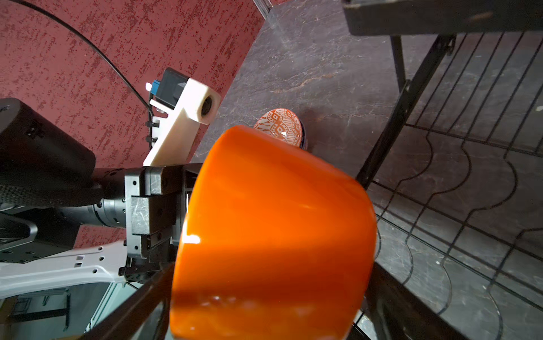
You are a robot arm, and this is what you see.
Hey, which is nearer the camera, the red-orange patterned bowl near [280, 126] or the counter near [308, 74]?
red-orange patterned bowl
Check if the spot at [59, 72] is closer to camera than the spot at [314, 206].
No.
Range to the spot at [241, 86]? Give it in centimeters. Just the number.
61.7
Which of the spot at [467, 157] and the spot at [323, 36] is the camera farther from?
spot at [323, 36]
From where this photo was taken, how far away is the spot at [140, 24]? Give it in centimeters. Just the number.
50.6
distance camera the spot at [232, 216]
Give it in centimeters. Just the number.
6.6
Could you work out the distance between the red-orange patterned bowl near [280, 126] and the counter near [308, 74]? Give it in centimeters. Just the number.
16.1
